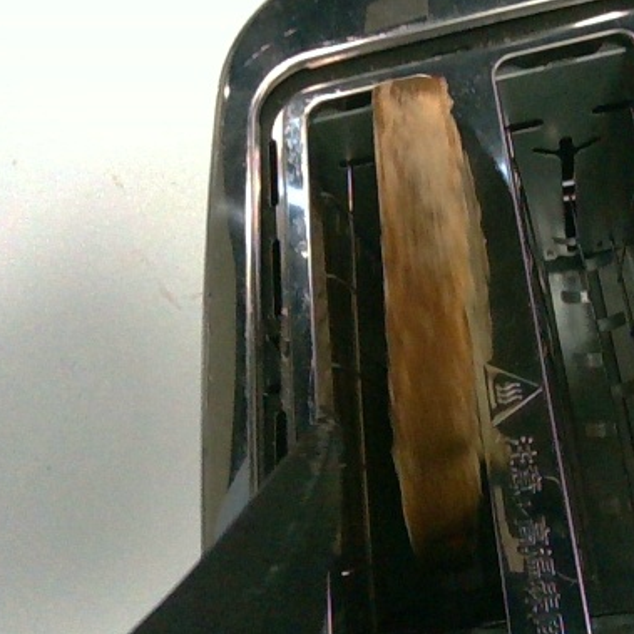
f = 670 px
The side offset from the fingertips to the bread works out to 0.004 m left.
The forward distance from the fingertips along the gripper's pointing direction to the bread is 0.026 m.
